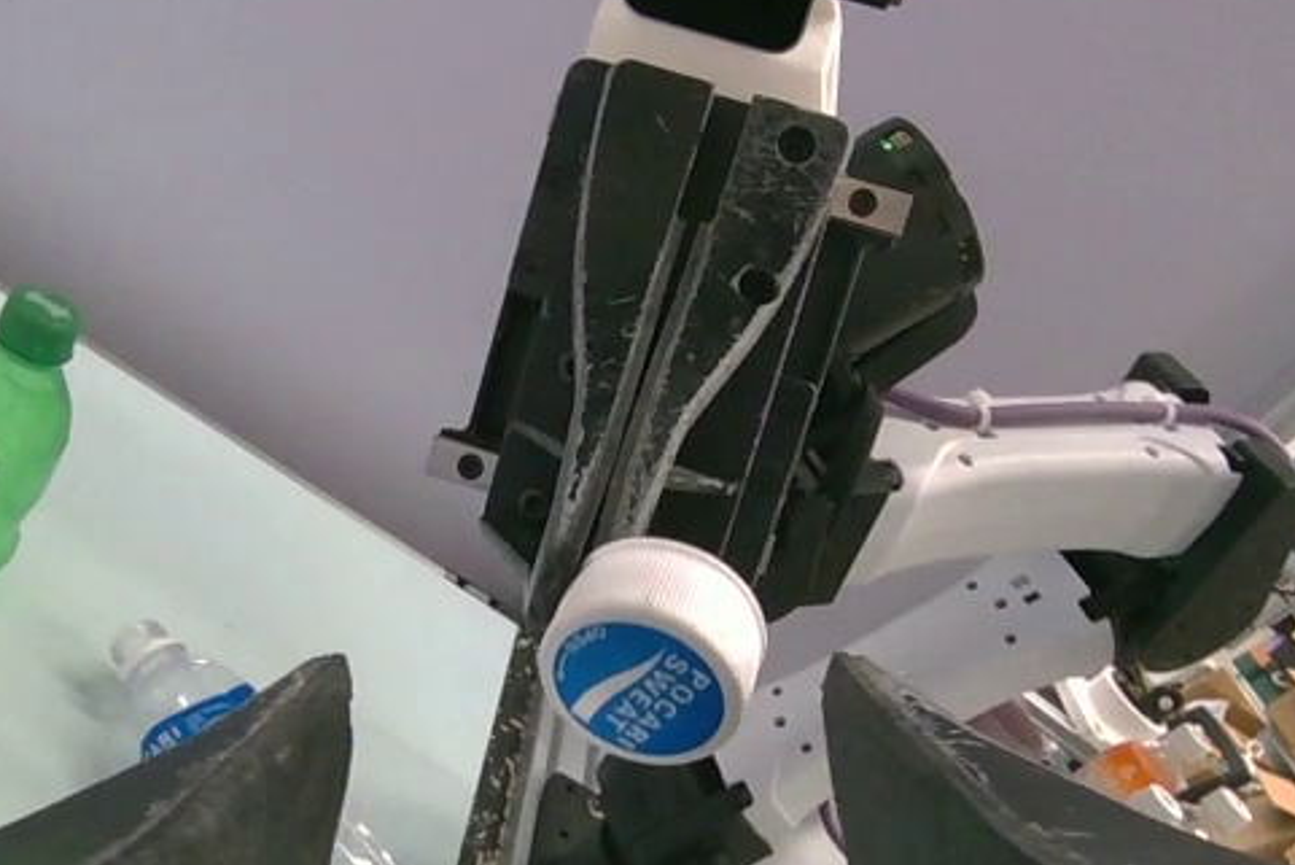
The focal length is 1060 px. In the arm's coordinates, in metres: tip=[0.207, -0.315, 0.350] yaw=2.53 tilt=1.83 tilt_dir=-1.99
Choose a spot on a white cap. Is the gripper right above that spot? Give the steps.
White cap: at (658, 634)
Where the gripper would land: (585, 674)
Error right in the picture ≈ 0.006 m
Error up in the picture ≈ 0.004 m
Picture right, in the arm's axes = (cos(yaw), sin(yaw)) = (cos(2.53), sin(2.53)) = (-0.819, 0.574)
Picture up, in the arm's axes = (-sin(yaw), cos(yaw)) = (-0.574, -0.819)
Move = error right × picture right + error up × picture up = 0.006 × (-0.819, 0.574) + 0.004 × (-0.574, -0.819) = (-0.007, 0.000) m
New position = tip + move = (0.207, -0.315) + (-0.007, 0.000) = (0.200, -0.315) m
Distance to move = √((-0.007)² + 0.000²) = 0.007 m
Lined up (within 0.02 m)? 0.007 < 0.02, so yes
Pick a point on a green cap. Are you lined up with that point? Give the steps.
Green cap: at (36, 324)
Where the gripper would land: (585, 674)
Error right in the picture ≈ -0.158 m
Error up in the picture ≈ 0.301 m
Picture right, in the arm's axes = (cos(yaw), sin(yaw)) = (cos(2.53), sin(2.53)) = (-0.819, 0.574)
Picture up, in the arm's axes = (-sin(yaw), cos(yaw)) = (-0.574, -0.819)
Move = error right × picture right + error up × picture up = -0.158 × (-0.819, 0.574) + 0.301 × (-0.574, -0.819) = (-0.043, -0.337) m
New position = tip + move = (0.207, -0.315) + (-0.043, -0.337) = (0.164, -0.652) m
Distance to move = √((-0.043)² + (-0.337)²) = 0.340 m
Lined up (within 0.02 m)? 0.340 ≥ 0.02, so no
